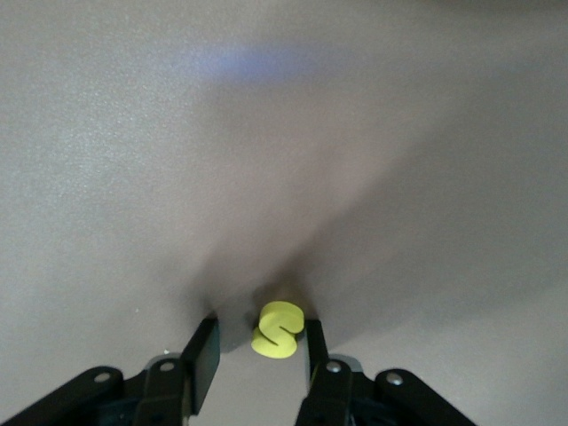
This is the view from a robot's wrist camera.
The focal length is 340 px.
Prompt: For this image, determine the depth of the spot at (300, 215). (Unit: centimetres)
Response: 13.9 centimeters.

Prompt: What distance is the spot at (153, 28) from the camera at, in centimetres?
Response: 11.7 centimeters.

Prompt: Which is the far one, the spot at (227, 228) or the spot at (542, 356)?
Response: The spot at (542, 356).

